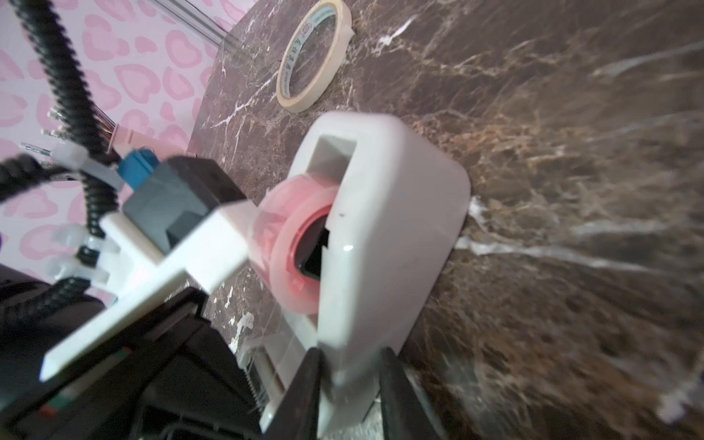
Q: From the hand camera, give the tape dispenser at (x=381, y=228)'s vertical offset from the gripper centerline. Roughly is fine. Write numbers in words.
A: Up: five centimetres.
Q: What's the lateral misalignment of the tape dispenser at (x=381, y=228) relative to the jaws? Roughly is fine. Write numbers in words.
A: Right: one centimetre.
